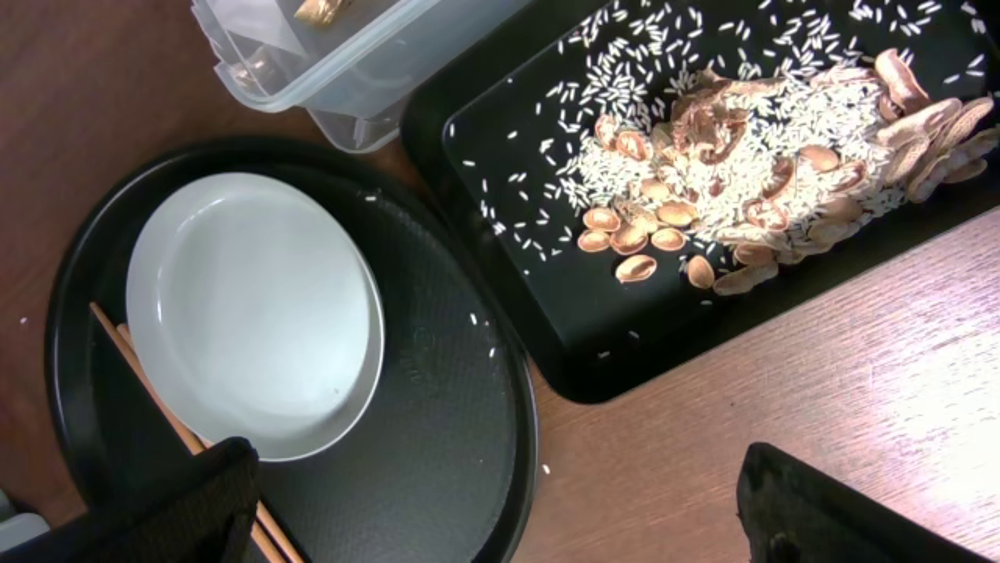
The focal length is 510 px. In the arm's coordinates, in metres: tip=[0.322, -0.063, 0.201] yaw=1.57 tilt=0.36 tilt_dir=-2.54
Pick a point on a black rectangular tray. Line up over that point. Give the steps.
Black rectangular tray: pixel (605, 330)
Going straight down, the gripper lands at: (571, 294)
Offset right in the picture ≈ 0.020 m
Offset up in the picture ≈ -0.021 m
Picture right, in the arm's axes = (cos(yaw), sin(yaw)) = (cos(1.57), sin(1.57)) = (0.001, 1.000)
Picture up, in the arm's axes = (-sin(yaw), cos(yaw)) = (-1.000, 0.001)
Move = offset right × picture right + offset up × picture up = 0.020 × (0.001, 1.000) + (-0.021) × (-1.000, 0.001) = (0.021, 0.020) m
Goal = tip + move = (0.322, -0.063) + (0.021, 0.020) = (0.343, -0.043) m
Length of the move = √(0.021² + 0.020²) = 0.029 m
Lined up before the move (within 0.02 m)? 0.029 ≥ 0.02, so no
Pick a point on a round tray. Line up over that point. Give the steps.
Round tray: pixel (414, 493)
Going straight down, the gripper lands at: (571, 294)
Offset right in the picture ≈ -0.101 m
Offset up in the picture ≈ -0.138 m
Picture right, in the arm's axes = (cos(yaw), sin(yaw)) = (cos(1.57), sin(1.57)) = (0.001, 1.000)
Picture up, in the arm's axes = (-sin(yaw), cos(yaw)) = (-1.000, 0.001)
Move = offset right × picture right + offset up × picture up = -0.101 × (0.001, 1.000) + (-0.138) × (-1.000, 0.001) = (0.138, -0.101) m
Goal = tip + move = (0.322, -0.063) + (0.138, -0.101) = (0.460, -0.164) m
Length of the move = √(0.138² + (-0.101)²) = 0.171 m
Lined up before the move (within 0.02 m)? 0.171 ≥ 0.02, so no
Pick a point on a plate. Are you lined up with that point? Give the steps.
Plate: pixel (255, 310)
Going straight down, the gripper lands at: (571, 294)
Offset right in the picture ≈ -0.211 m
Offset up in the picture ≈ -0.019 m
Picture right, in the arm's axes = (cos(yaw), sin(yaw)) = (cos(1.57), sin(1.57)) = (0.001, 1.000)
Picture up, in the arm's axes = (-sin(yaw), cos(yaw)) = (-1.000, 0.001)
Move = offset right × picture right + offset up × picture up = -0.211 × (0.001, 1.000) + (-0.019) × (-1.000, 0.001) = (0.019, -0.211) m
Goal = tip + move = (0.322, -0.063) + (0.019, -0.211) = (0.341, -0.274) m
Length of the move = √(0.019² + (-0.211)²) = 0.212 m
Lined up (within 0.02 m)? 0.212 ≥ 0.02, so no
